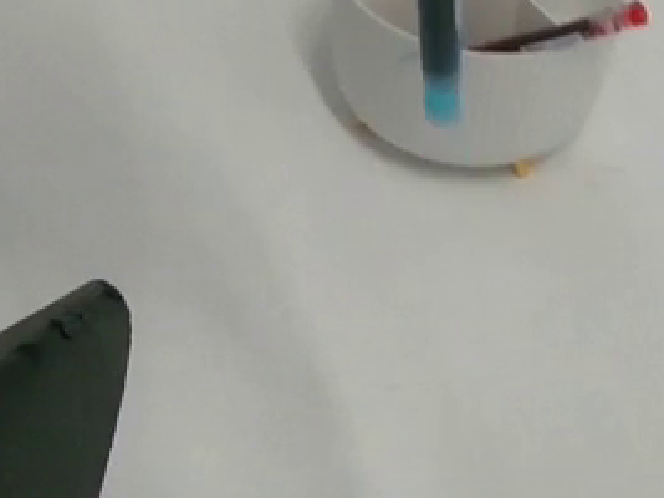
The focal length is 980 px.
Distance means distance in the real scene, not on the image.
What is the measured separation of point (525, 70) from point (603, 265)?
10.5cm

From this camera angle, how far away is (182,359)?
1.432 ft

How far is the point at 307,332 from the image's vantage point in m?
0.444

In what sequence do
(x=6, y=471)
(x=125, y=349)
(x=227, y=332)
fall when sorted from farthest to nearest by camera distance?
(x=227, y=332) > (x=125, y=349) > (x=6, y=471)

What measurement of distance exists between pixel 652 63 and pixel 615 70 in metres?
0.025

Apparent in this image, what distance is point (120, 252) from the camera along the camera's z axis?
0.471 meters

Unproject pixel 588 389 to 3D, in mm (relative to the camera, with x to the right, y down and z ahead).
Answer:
(112, 61, 425)

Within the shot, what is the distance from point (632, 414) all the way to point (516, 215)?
0.116m

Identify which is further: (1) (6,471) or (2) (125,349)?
(2) (125,349)

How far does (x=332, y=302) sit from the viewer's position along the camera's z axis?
45.3cm

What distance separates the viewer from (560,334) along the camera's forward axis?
0.443 metres

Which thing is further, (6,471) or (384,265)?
(384,265)

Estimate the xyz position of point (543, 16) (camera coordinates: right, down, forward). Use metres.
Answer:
(0.098, -0.108, 0.439)

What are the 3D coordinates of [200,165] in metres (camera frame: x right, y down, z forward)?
(-0.066, -0.043, 0.504)

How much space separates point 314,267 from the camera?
1.526ft

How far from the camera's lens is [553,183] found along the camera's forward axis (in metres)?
0.498

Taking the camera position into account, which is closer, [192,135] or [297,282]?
[297,282]

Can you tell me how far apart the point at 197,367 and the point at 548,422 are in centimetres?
15.1

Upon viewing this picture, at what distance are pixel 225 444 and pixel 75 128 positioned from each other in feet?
0.654

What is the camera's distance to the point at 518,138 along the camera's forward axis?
18.51 inches

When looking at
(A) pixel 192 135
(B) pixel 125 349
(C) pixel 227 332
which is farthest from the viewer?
(A) pixel 192 135

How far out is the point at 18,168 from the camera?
0.502 meters

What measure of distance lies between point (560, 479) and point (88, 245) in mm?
239
